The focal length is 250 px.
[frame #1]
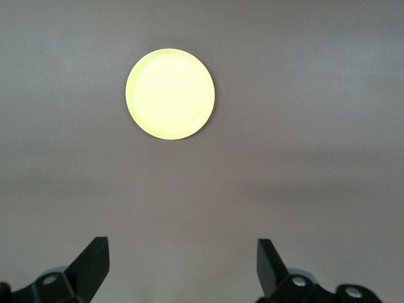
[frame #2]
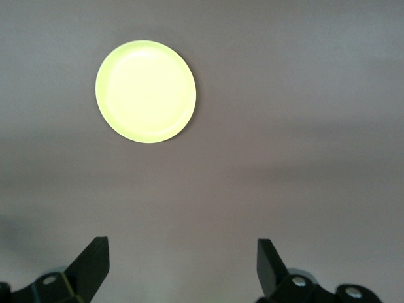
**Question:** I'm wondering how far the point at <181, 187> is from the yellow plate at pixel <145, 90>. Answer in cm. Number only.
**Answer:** 21.1

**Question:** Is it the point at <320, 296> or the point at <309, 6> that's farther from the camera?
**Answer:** point at <309, 6>

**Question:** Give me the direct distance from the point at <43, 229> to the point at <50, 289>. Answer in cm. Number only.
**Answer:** 56.8

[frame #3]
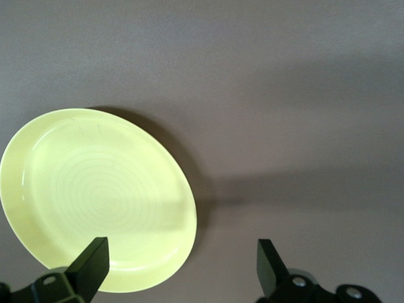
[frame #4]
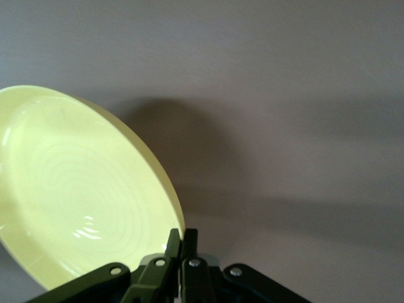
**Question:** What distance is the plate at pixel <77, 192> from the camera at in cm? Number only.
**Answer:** 19.2

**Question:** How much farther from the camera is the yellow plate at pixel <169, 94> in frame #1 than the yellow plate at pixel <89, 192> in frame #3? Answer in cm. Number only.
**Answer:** 30.4

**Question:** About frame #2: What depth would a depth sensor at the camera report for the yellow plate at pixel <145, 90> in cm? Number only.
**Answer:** 47.9

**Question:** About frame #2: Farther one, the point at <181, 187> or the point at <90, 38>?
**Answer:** point at <181, 187>

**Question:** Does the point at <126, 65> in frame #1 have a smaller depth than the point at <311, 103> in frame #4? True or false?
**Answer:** false

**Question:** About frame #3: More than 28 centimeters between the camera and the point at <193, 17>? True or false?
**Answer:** false

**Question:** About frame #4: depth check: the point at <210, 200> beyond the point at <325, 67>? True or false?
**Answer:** true

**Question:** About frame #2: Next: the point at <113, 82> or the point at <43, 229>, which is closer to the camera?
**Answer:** point at <113, 82>

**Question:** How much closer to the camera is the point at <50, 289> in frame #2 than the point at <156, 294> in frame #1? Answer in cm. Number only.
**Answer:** 55.4

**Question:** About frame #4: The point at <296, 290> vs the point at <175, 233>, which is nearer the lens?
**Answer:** point at <175, 233>

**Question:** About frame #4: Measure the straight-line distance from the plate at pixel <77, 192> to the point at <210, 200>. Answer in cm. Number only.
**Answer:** 11.0

